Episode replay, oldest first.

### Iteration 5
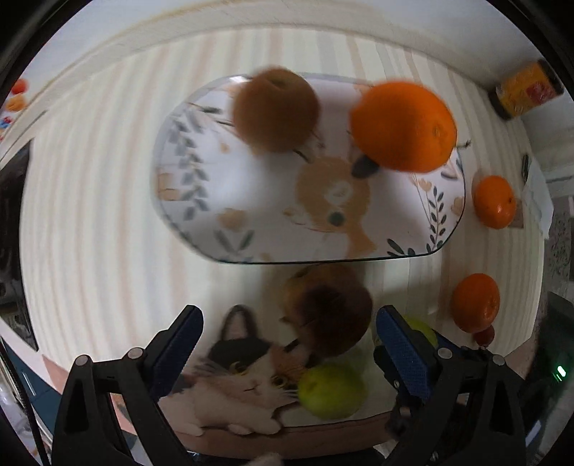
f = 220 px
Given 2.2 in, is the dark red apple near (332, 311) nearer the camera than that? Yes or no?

no

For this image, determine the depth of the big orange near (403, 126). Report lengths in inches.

4.3 in

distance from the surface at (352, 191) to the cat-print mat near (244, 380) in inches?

7.6 in

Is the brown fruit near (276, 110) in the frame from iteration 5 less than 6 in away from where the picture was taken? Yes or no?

yes


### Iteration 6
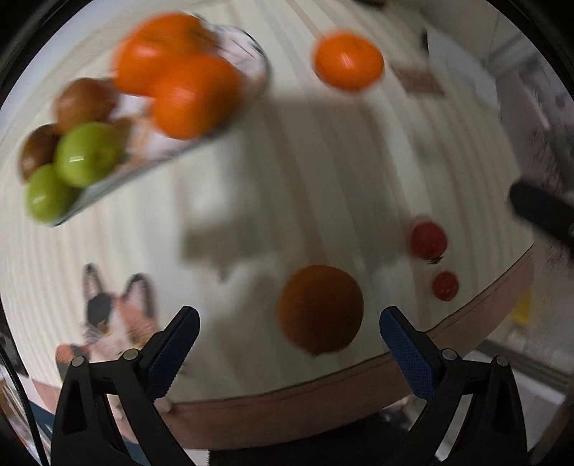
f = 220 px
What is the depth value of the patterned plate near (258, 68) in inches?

6.3 in

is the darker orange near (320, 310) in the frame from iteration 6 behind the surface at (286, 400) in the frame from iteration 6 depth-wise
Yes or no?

no


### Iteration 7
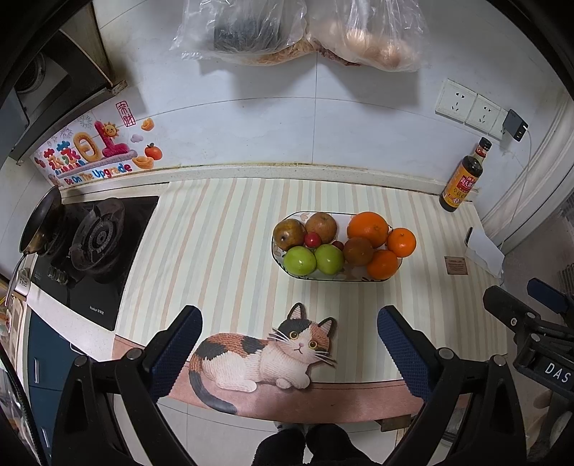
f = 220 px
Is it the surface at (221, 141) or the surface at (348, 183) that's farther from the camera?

the surface at (348, 183)

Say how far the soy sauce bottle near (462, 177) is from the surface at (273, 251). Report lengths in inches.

19.6 in

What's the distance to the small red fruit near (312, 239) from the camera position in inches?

15.7 in

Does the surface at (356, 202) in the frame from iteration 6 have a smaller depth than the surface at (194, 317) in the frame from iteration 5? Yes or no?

no

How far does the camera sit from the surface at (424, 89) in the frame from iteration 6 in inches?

7.1 in

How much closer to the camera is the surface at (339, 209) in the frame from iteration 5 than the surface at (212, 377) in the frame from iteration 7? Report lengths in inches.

6.5 in

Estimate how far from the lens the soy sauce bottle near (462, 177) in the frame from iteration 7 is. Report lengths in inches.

15.9 in

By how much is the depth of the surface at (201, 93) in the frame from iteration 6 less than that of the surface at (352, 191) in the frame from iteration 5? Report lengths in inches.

2.7 in

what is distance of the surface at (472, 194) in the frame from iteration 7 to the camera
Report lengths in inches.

19.9 in

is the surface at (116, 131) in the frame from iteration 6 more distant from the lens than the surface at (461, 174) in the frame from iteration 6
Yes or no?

no

